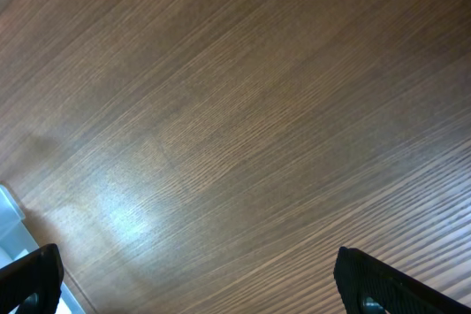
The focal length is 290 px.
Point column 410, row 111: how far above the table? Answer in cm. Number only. 0.0
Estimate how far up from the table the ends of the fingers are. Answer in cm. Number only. 26.6
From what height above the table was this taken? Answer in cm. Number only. 35.4
